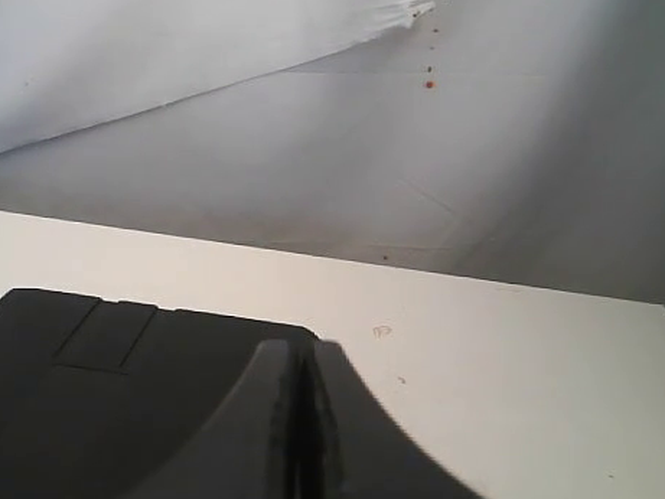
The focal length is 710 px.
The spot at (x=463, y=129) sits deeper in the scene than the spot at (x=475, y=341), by 33.4 centimeters.
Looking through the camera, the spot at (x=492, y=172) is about 95.9 centimeters away.
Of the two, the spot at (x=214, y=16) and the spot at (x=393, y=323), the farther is the spot at (x=214, y=16).
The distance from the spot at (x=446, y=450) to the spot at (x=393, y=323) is 15.9 centimeters.
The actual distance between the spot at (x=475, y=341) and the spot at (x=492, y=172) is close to 40.8 centimeters.
